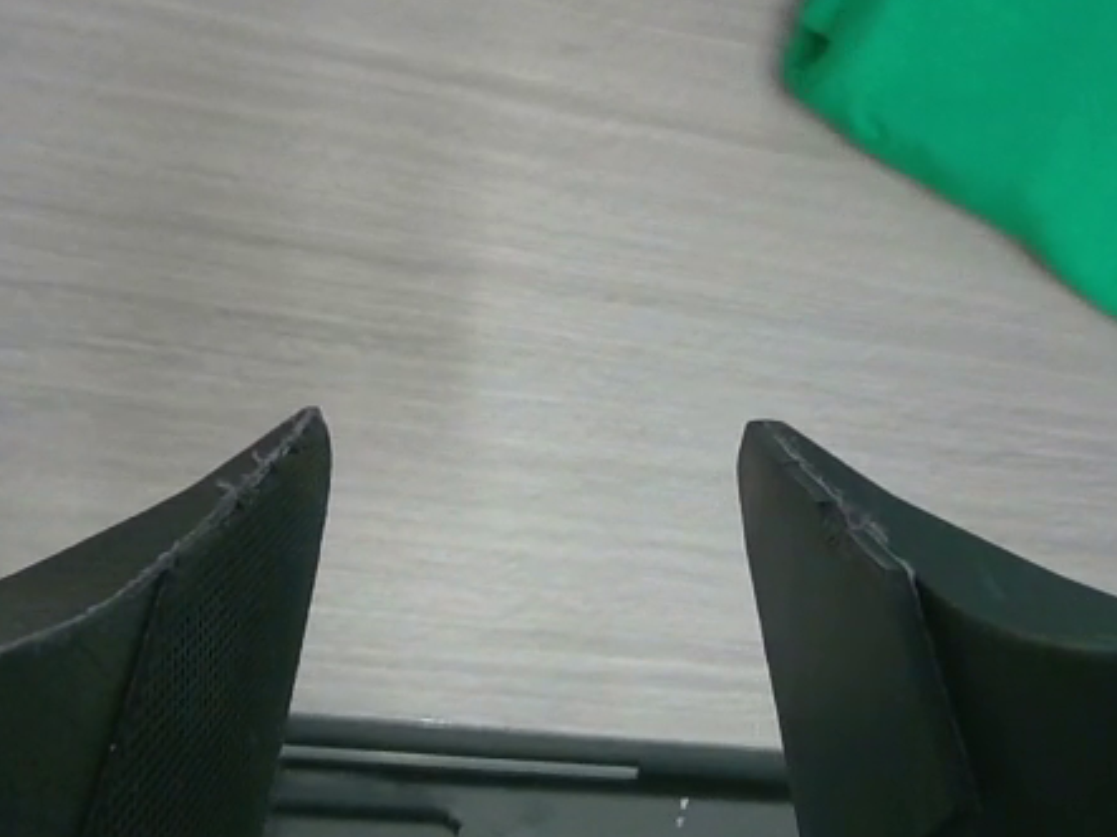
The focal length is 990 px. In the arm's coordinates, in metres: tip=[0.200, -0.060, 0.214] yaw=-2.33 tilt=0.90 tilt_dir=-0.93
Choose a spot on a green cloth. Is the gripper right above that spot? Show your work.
Green cloth: at (1085, 13)
Where the gripper would land: (427, 375)
Offset right in the image ≈ 0.258 m
Offset up in the image ≈ 0.142 m
Image right, in the arm's axes = (cos(yaw), sin(yaw)) = (cos(-2.33), sin(-2.33)) = (-0.688, -0.725)
Image up, in the arm's axes = (-sin(yaw), cos(yaw)) = (0.725, -0.688)
Move = offset right × image right + offset up × image up = 0.258 × (-0.688, -0.725) + 0.142 × (0.725, -0.688) = (-0.075, -0.285) m
Target = tip + move = (0.200, -0.060) + (-0.075, -0.285) = (0.125, -0.345) m
Distance to move = √((-0.075)² + (-0.285)²) = 0.295 m
Lined up (within 0.02 m)? 0.295 ≥ 0.02, so no
